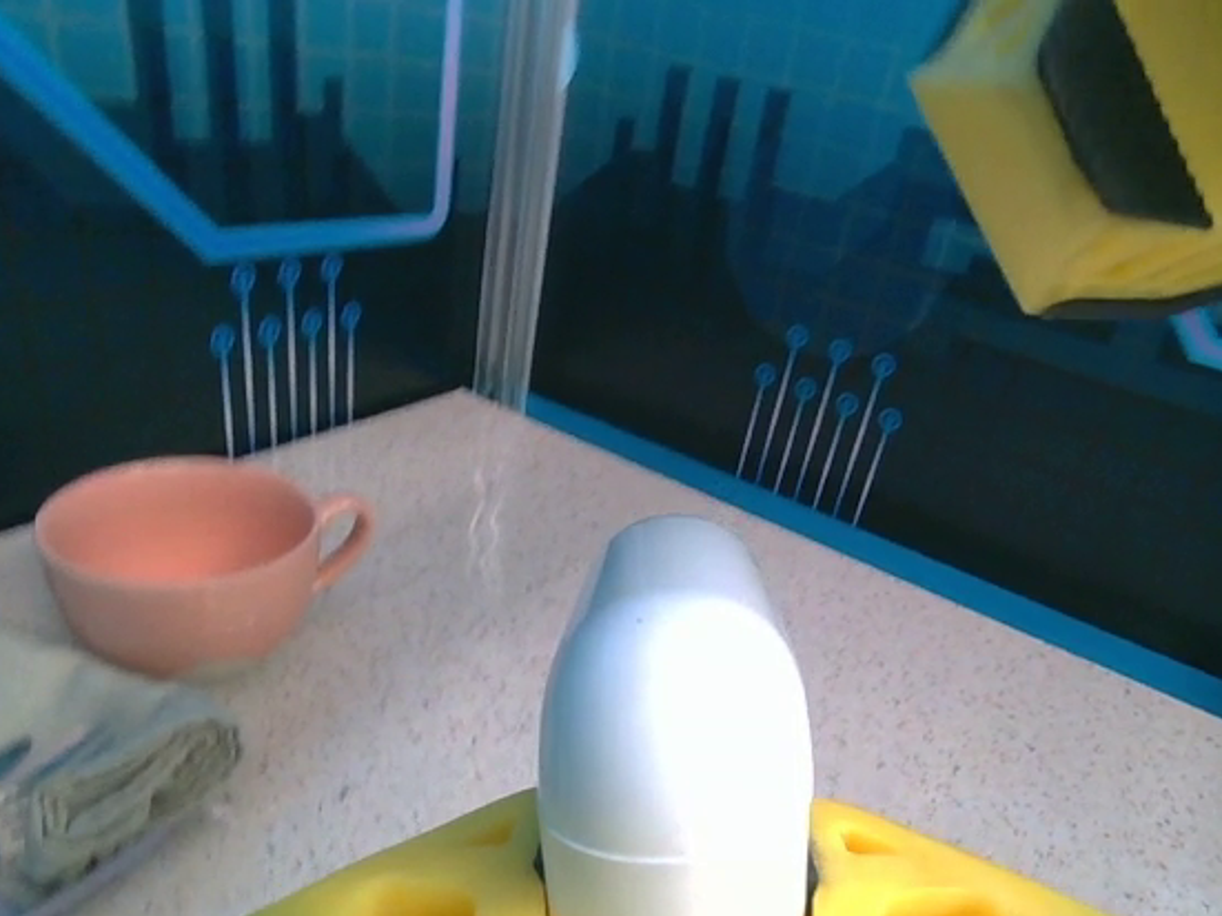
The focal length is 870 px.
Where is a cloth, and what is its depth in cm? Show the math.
Position in the image: (127, 752)
Edges: (24, 902), (107, 665)
Size in the image = sqrt((107 - 24)^2 + (902 - 665)^2) = 251 px
Physical size ≈ 9.8 cm
Distance = focal length * physical size / size in the image = 870 * 9.8 / 251 = 34.0 cm
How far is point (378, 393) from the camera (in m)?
0.718
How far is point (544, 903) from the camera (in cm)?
6.5
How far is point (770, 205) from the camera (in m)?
0.665
